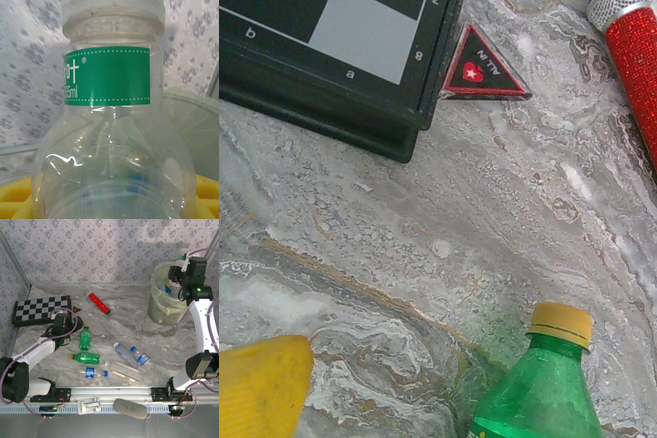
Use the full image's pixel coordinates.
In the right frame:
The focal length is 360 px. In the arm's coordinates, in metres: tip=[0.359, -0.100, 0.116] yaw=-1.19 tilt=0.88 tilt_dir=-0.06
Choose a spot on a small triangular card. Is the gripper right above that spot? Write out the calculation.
Small triangular card: pixel (480, 71)
Where the gripper would land: (398, 346)
Error right in the picture ≈ 0.037 m
Error up in the picture ≈ 0.170 m
Picture right, in the arm's axes = (cos(yaw), sin(yaw)) = (cos(-1.19), sin(-1.19)) = (0.372, -0.928)
Picture up, in the arm's axes = (-sin(yaw), cos(yaw)) = (0.928, 0.372)
Move = error right × picture right + error up × picture up = 0.037 × (0.372, -0.928) + 0.170 × (0.928, 0.372) = (0.172, 0.029) m
Target = tip + move = (0.359, -0.100) + (0.172, 0.029) = (0.531, -0.071) m
Length of the move = √(0.172² + 0.029²) = 0.174 m
Lined up (within 0.02 m)? 0.174 ≥ 0.02, so no
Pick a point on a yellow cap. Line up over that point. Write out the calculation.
Yellow cap: pixel (559, 324)
Where the gripper would land: (398, 346)
Error right in the picture ≈ 0.066 m
Error up in the picture ≈ 0.011 m
Picture right, in the arm's axes = (cos(yaw), sin(yaw)) = (cos(-1.19), sin(-1.19)) = (0.372, -0.928)
Picture up, in the arm's axes = (-sin(yaw), cos(yaw)) = (0.928, 0.372)
Move = error right × picture right + error up × picture up = 0.066 × (0.372, -0.928) + 0.011 × (0.928, 0.372) = (0.035, -0.057) m
Target = tip + move = (0.359, -0.100) + (0.035, -0.057) = (0.394, -0.157) m
Length of the move = √(0.035² + (-0.057)²) = 0.067 m
Already lined up (within 0.02 m)? 0.067 ≥ 0.02, so no
